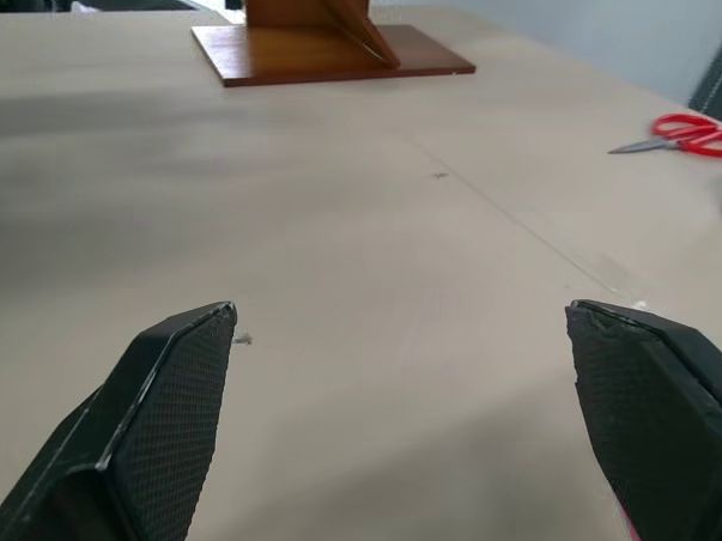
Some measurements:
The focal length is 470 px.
What depth would a depth sensor at the camera report for the surface at (x=651, y=290)?
A) 83.2 cm
B) 46.9 cm
C) 26.4 cm
-> C
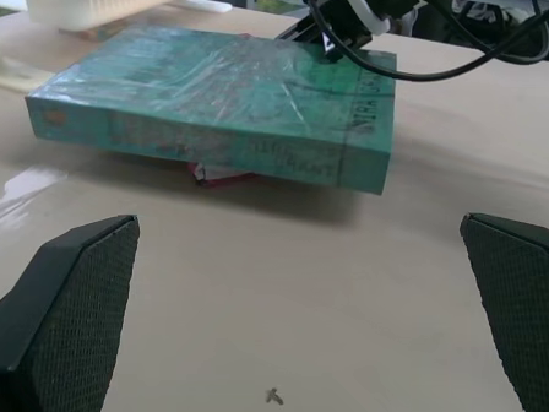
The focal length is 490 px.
What depth would a depth sensor at the camera report for the surface at (x=332, y=81)?
A) 35.3 cm
B) 58.9 cm
-> A
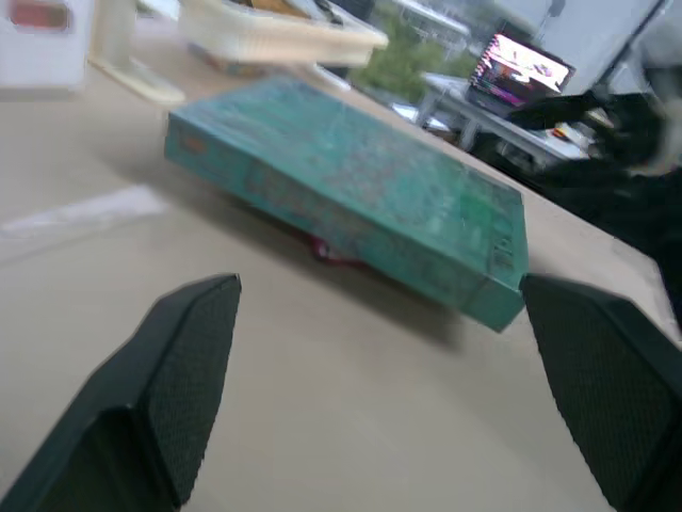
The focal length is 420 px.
What depth would a depth sensor at the camera report for the surface at (x=515, y=81)?
A) 182.5 cm
B) 125.4 cm
-> B
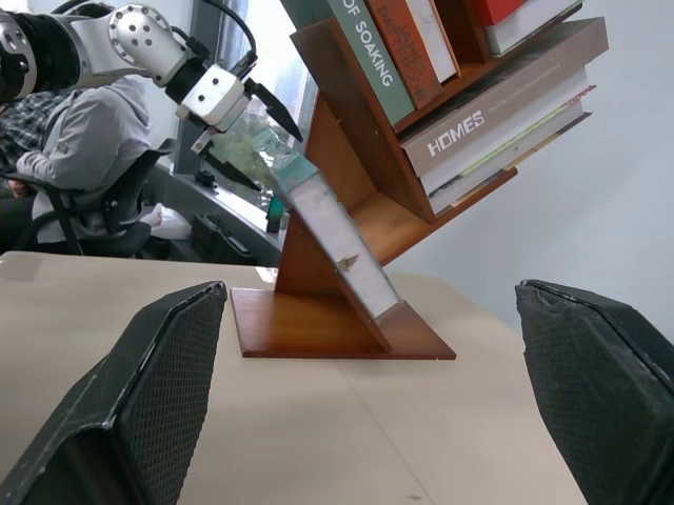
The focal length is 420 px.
What depth would a depth sensor at the camera report for the surface at (x=436, y=84)?
A) 108.1 cm
B) 67.5 cm
C) 42.1 cm
D) 26.3 cm
-> C
